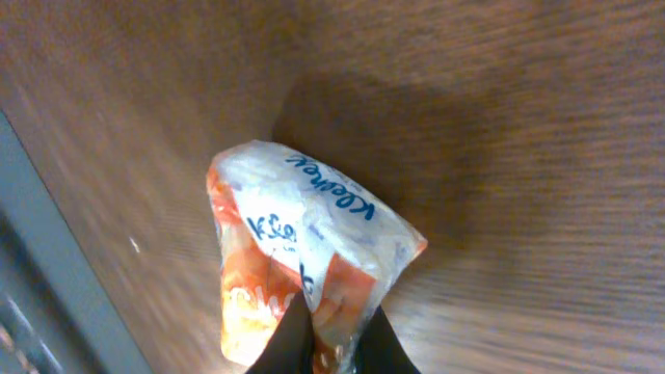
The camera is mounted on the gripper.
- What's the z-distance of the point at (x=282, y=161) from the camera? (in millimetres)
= 80
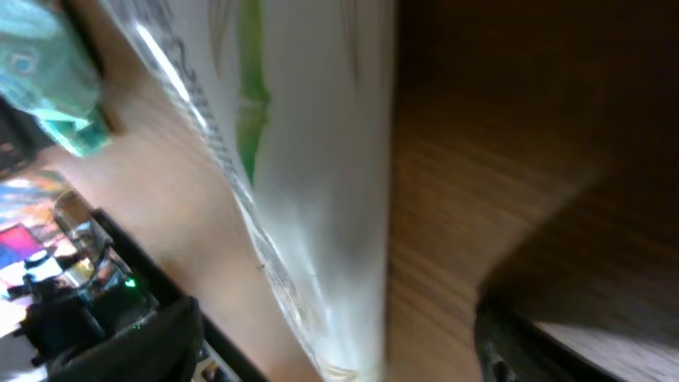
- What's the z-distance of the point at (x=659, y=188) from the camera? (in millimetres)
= 56
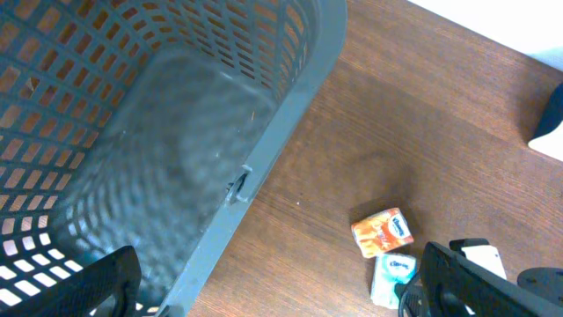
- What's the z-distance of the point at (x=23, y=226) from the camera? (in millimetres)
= 380
